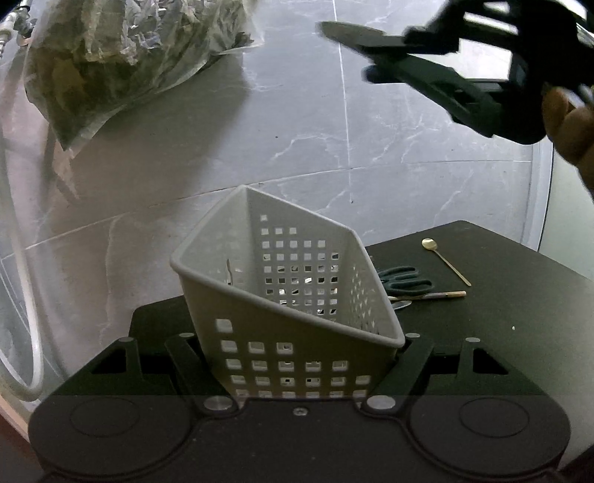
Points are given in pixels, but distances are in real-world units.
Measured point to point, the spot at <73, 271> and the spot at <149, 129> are 0.23 m apart.
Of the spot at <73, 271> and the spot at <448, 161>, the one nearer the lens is the spot at <73, 271>.
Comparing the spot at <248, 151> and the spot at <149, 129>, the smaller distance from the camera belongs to the spot at <149, 129>.
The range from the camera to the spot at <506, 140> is 0.54 m.
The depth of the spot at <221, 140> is 0.33 m.
